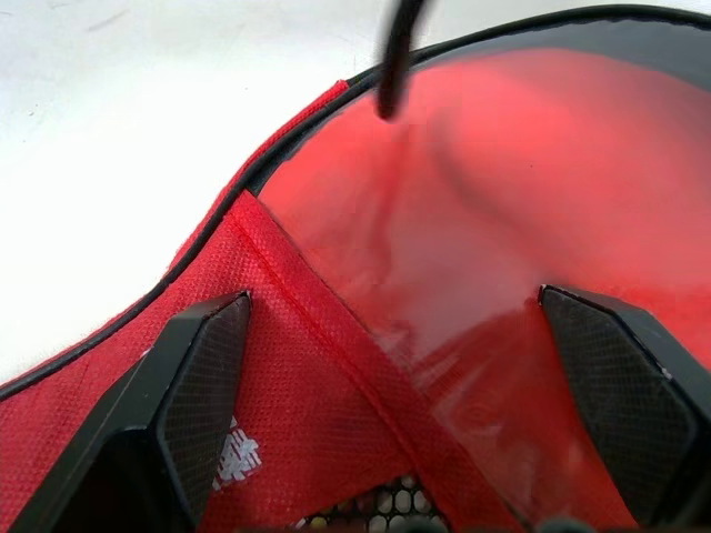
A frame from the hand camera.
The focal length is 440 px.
Tell me how far into the scene the spot at (178, 287) sits, measured from the camera. (in meters) -> 0.105
Which would the camera see as farther away: the spot at (304, 247) or the spot at (188, 184)? -> spot at (188, 184)
Which object has the greater depth, the spot at (323, 17) or the spot at (642, 343)? -> spot at (323, 17)
How far into the scene is the spot at (234, 204), counting from the camera, in meters? -> 0.114
How far does the spot at (28, 351) lie from the point of view of this shot, in meters? -> 0.110
The spot at (642, 343) from the spot at (304, 247), distance, in meters? -> 0.072
